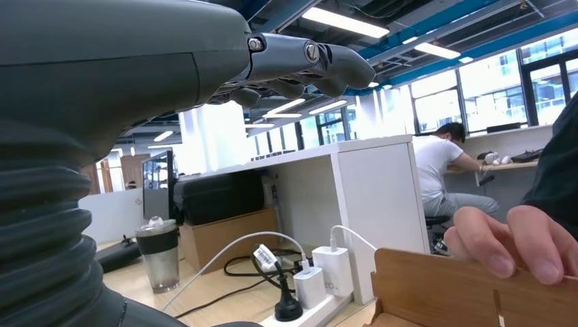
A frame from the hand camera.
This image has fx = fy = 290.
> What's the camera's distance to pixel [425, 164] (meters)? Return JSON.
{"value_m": 1.995}
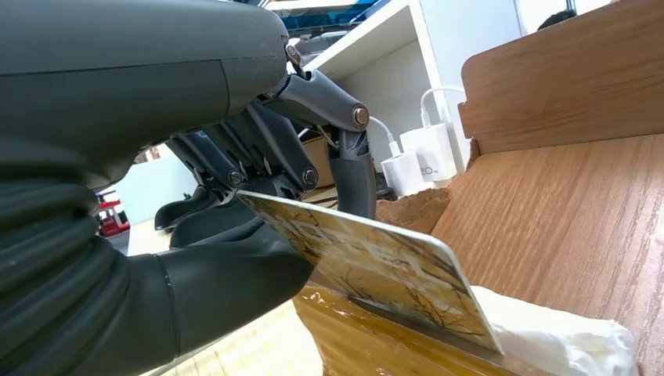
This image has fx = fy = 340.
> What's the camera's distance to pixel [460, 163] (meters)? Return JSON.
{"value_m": 0.388}
